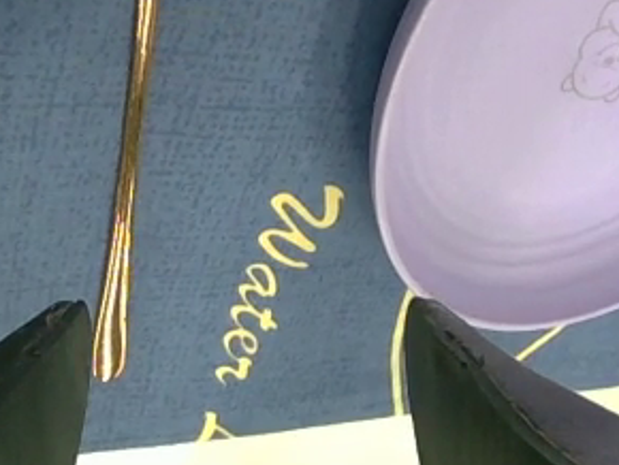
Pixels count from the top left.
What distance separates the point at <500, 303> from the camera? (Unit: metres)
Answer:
Maybe 0.303m.
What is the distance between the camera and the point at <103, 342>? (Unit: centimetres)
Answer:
I'd say 26.4cm.
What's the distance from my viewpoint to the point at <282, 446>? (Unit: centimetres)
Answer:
The camera is 34.8cm from the point at <282, 446>.
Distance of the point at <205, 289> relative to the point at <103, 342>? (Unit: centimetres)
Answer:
Estimated: 3.7cm.
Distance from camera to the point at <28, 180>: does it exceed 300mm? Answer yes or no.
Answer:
No
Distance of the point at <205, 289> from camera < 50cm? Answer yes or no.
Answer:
Yes
